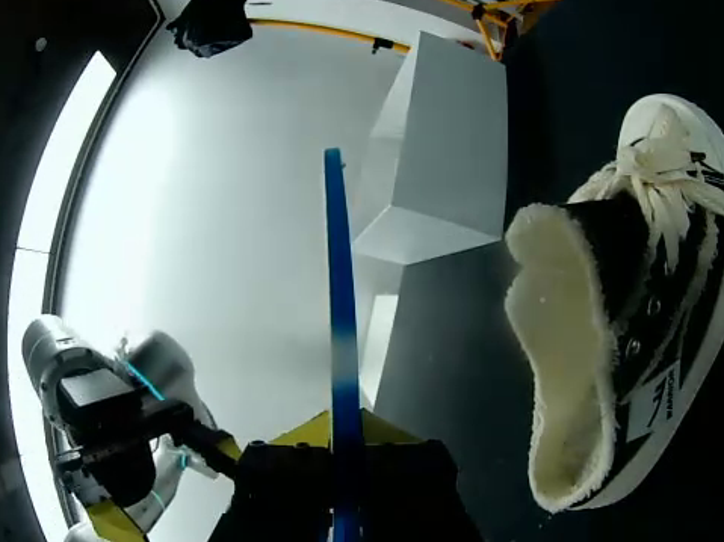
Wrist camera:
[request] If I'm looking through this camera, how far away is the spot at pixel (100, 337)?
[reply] Roughly 4.5 ft.
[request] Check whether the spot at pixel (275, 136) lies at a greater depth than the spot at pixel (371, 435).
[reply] Yes.
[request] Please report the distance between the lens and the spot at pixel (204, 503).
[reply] Roughly 4.3 ft.
